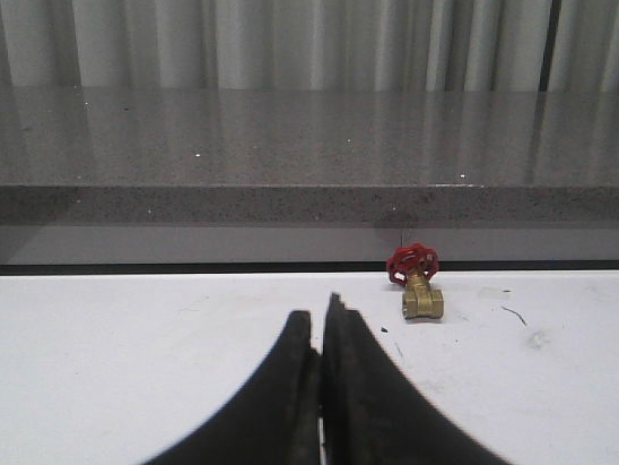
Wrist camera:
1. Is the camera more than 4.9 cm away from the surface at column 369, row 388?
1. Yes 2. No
1. Yes
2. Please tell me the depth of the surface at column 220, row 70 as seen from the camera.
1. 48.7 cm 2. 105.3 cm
2. 105.3 cm
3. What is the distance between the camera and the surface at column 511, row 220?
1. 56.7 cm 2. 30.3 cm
1. 56.7 cm
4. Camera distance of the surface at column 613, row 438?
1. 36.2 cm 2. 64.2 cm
1. 36.2 cm
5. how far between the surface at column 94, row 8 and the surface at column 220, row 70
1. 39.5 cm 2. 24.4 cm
2. 24.4 cm
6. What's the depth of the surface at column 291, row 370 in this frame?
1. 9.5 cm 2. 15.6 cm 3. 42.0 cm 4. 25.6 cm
1. 9.5 cm
